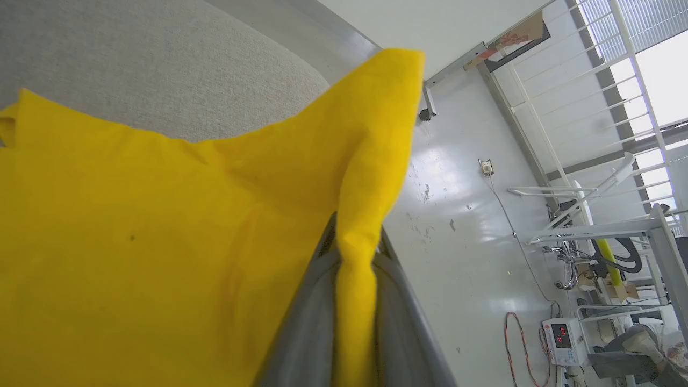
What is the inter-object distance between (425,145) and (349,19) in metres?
0.668

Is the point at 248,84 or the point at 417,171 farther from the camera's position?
the point at 417,171

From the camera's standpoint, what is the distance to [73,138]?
5.06 inches

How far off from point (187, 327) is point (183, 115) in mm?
140

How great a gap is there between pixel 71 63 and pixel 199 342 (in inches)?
6.94

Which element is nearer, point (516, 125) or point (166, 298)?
point (166, 298)

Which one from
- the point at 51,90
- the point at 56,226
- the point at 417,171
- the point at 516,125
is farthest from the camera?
the point at 516,125

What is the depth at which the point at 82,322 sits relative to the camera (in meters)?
0.111

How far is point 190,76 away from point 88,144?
9.7 centimetres

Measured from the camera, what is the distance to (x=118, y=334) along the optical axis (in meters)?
0.116

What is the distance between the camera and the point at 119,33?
17.4 cm

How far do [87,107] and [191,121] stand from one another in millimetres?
57

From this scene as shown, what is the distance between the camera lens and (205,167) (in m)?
0.157

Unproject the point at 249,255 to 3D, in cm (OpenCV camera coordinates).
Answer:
(-5.2, 3.4, 14.5)

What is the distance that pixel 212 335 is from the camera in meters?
0.131

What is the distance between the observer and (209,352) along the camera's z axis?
12.9 centimetres

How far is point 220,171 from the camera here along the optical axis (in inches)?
6.25

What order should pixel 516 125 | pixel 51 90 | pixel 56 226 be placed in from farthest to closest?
pixel 516 125
pixel 51 90
pixel 56 226

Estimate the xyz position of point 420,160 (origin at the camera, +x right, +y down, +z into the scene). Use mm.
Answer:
(353, -148, 1242)

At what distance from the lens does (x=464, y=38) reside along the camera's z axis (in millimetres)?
1082

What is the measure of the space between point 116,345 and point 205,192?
0.082 metres

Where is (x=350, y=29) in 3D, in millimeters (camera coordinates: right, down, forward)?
(21, -623, 1005)
